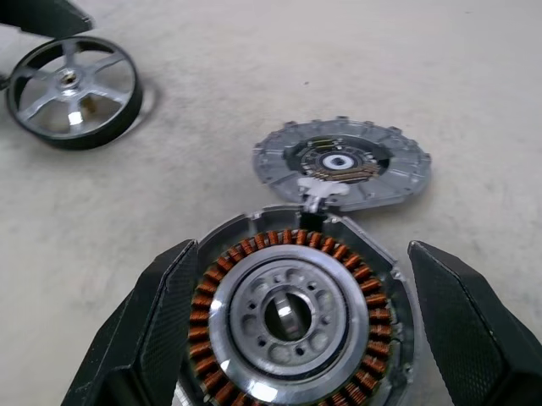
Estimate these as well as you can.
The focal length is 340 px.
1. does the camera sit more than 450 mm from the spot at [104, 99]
No
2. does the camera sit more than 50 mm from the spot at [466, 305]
Yes
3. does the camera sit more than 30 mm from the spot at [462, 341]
Yes
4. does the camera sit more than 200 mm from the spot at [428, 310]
No
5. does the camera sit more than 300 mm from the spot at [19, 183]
No
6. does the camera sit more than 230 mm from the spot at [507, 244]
No
